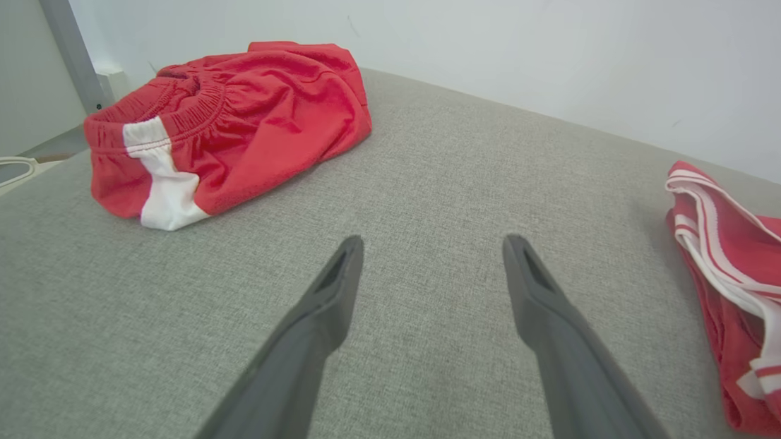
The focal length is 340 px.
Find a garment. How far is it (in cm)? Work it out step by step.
Pixel: (239, 118)
Edge pixels: (92, 177), (361, 78)
Span in the image = √((361 − 92)² + (177 − 78)²) = 287 px
Physical span ≈ 21.1 cm
Depth = focal length × physical span / span in the image = 340 × 21.1 / 287 = 25.0 cm
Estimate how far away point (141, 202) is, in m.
0.190
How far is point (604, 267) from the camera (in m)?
0.219
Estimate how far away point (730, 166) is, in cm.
58.2
